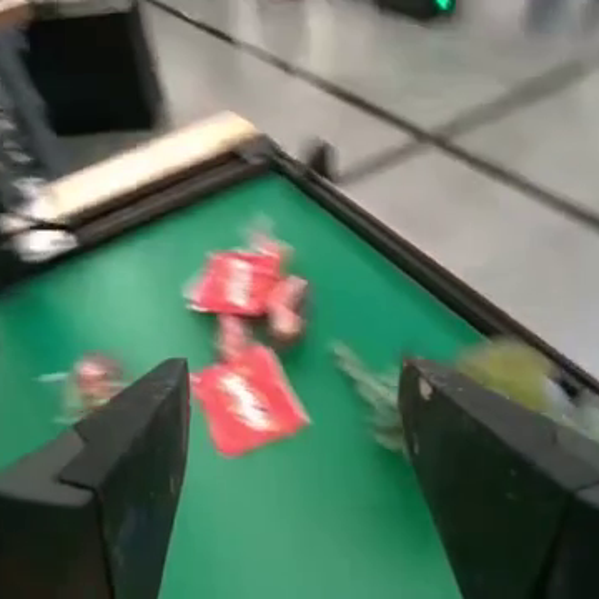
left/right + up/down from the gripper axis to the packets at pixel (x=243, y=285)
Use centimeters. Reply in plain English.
You'd move 0.8 centimeters left and 11.5 centimeters down.
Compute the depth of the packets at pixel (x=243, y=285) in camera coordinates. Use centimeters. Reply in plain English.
About 51.7 centimeters.
